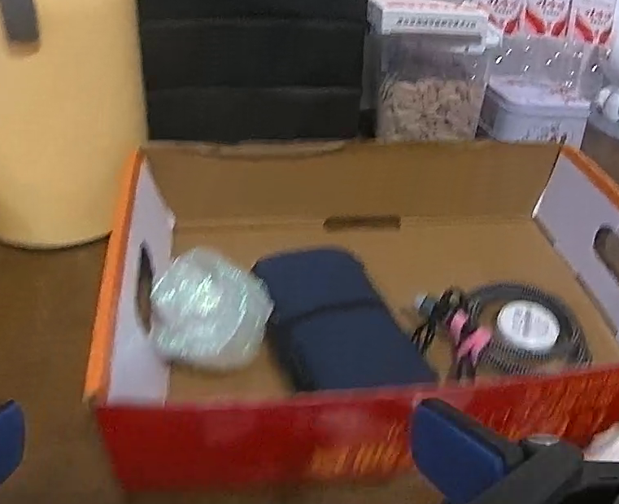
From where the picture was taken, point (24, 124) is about 0.354 meters away.
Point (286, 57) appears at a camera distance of 0.506 meters.
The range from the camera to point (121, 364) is 0.249 meters.
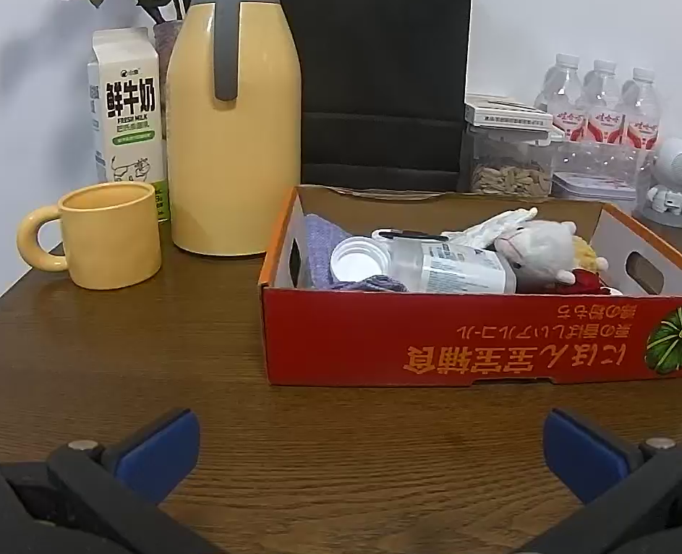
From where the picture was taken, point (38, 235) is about 0.771 meters away.
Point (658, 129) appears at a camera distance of 0.664 meters.
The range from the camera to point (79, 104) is 0.706 meters.
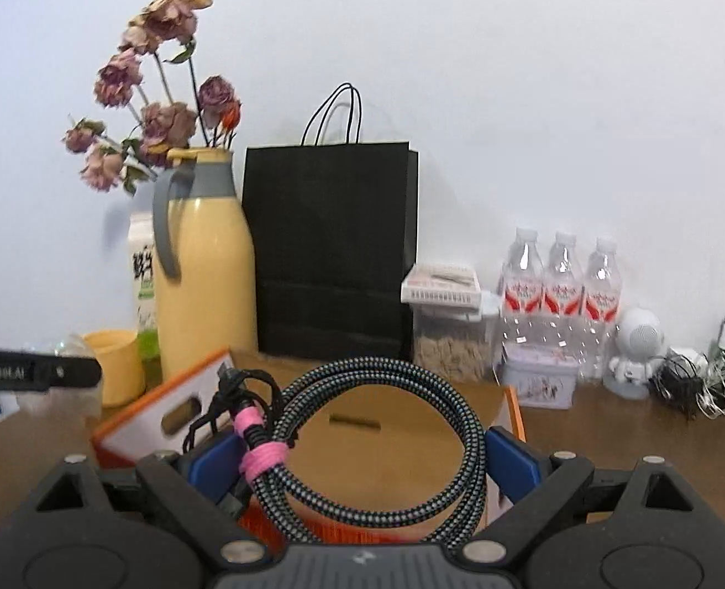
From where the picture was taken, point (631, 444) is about 0.392 meters away.
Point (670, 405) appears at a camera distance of 0.478 meters.
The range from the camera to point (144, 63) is 0.686 meters.
